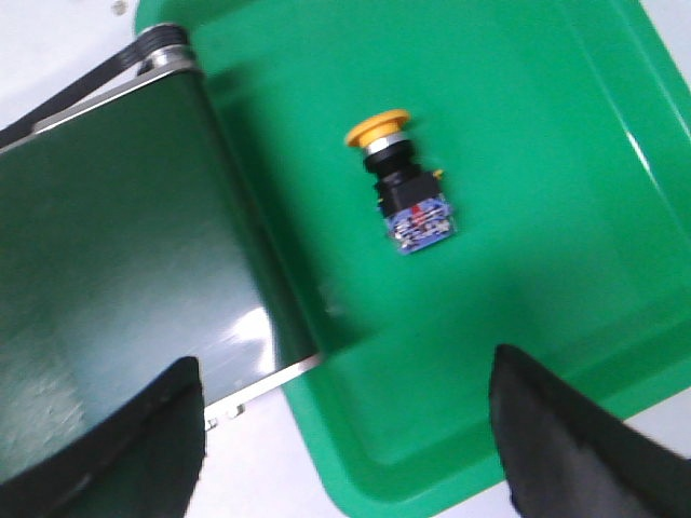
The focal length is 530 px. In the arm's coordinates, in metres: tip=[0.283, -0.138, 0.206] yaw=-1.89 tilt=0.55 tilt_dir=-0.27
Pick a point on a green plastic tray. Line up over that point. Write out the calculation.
Green plastic tray: at (551, 107)
Where the gripper would land: (363, 364)
Offset right in the image ~ 0.117 m
Offset up in the image ~ 0.149 m
Image right, in the arm's axes = (cos(yaw), sin(yaw)) = (cos(-1.89), sin(-1.89)) = (-0.314, -0.949)
Image up, in the arm's axes = (-sin(yaw), cos(yaw)) = (0.949, -0.314)
Move = offset right * image right + offset up * image up = 0.117 * (-0.314, -0.949) + 0.149 * (0.949, -0.314) = (0.105, -0.158) m
Goal = tip + move = (0.283, -0.138) + (0.105, -0.158) = (0.388, -0.296) m
Distance to move = sqrt(0.105**2 + (-0.158)**2) = 0.190 m
Already lined up (within 0.02 m)? 0.190 >= 0.02, so no
